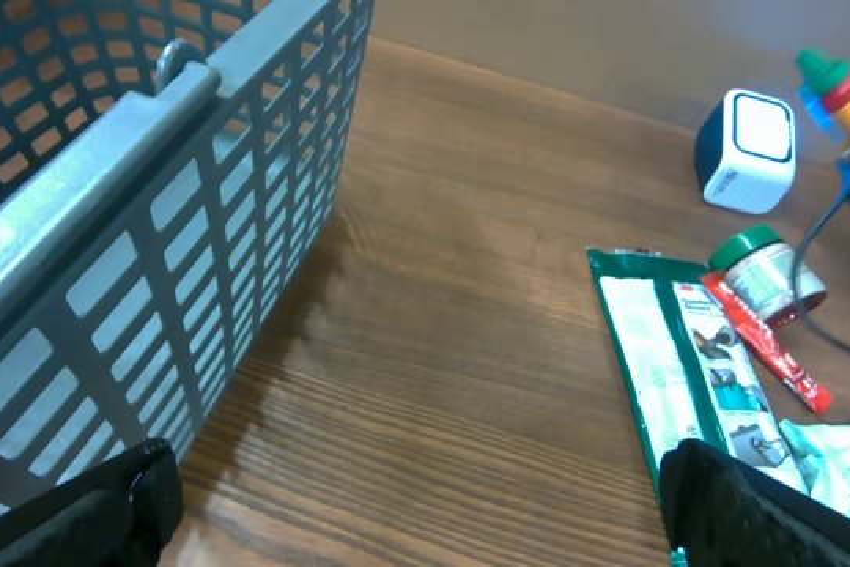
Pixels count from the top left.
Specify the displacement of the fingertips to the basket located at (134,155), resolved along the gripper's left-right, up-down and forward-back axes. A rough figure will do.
The displacement from the fingertips to the basket in the end-effector frame is 7 cm to the left, 4 cm up and 6 cm forward.
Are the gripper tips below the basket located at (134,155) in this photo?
Yes.
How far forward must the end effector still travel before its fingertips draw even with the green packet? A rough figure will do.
The gripper's remaining advance to be level with the green packet is 27 cm.
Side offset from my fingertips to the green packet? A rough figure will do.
The off-center distance of the green packet from the gripper centerline is 23 cm to the right.
